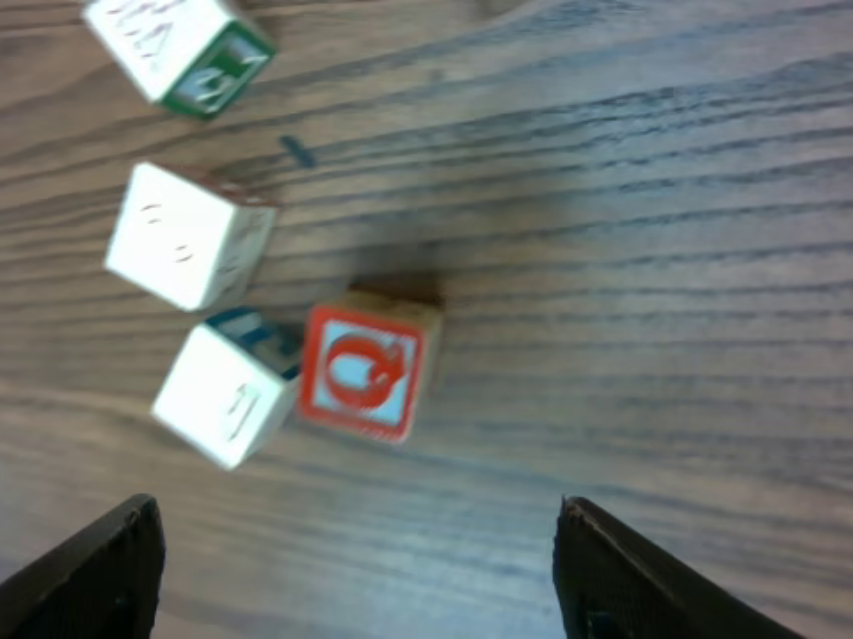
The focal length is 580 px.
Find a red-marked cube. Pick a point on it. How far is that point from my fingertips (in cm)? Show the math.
Where the fingertips would meet: at (354, 528), depth: about 9.5 cm
Red-marked cube: at (370, 331), depth: about 14.0 cm
Forward = object depth - fingertip depth = 14.0 - 9.5 = 4.5 cm
Right of the fingertips: about 0.4 cm
Down from the fingertips: about -3.1 cm
Total distance = sqrt(forward^2 + right^2 + down^2) = sqrt(4.5^2 + 0.4^2 + (-3.1)^2) = 5.5 cm
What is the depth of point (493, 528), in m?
0.172
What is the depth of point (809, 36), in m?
0.132
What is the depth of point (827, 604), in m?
0.151
